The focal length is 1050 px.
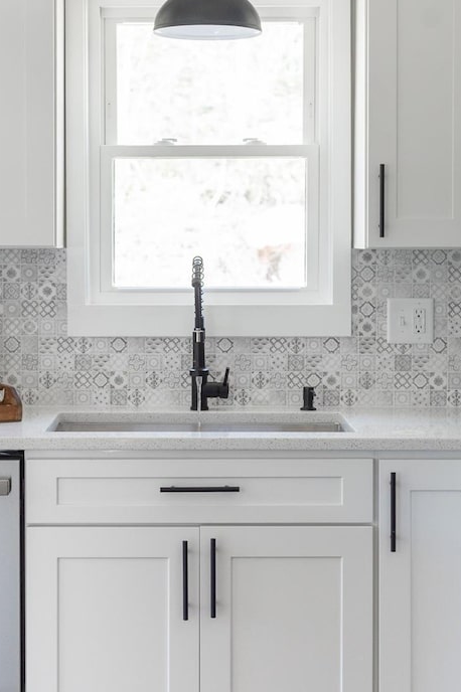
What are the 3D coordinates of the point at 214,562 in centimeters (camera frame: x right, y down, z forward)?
(-4, 53, 253)

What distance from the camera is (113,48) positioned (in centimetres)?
318

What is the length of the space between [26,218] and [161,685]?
50.5 inches

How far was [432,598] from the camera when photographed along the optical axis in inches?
101

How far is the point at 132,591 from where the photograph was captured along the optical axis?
8.34 ft

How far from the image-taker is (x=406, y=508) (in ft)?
8.40

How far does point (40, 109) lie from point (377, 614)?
1.59 m

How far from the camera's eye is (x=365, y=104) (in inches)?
114

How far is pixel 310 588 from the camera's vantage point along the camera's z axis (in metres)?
2.56

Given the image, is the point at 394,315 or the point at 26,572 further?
the point at 394,315

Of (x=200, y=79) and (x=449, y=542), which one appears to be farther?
(x=200, y=79)

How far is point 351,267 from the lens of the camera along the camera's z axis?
3170mm

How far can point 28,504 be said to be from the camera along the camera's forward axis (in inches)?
99.9

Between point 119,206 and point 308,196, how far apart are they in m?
0.58

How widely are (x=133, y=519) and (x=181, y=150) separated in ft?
3.93

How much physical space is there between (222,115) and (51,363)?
0.92 metres

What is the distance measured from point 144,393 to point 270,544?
31.2 inches

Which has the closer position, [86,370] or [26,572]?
[26,572]

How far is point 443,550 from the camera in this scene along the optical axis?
2567mm

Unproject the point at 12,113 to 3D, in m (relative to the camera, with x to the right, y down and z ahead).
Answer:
(-0.59, -0.63, 2.84)

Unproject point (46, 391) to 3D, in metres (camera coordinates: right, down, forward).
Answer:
(-0.56, 0.14, 3.17)
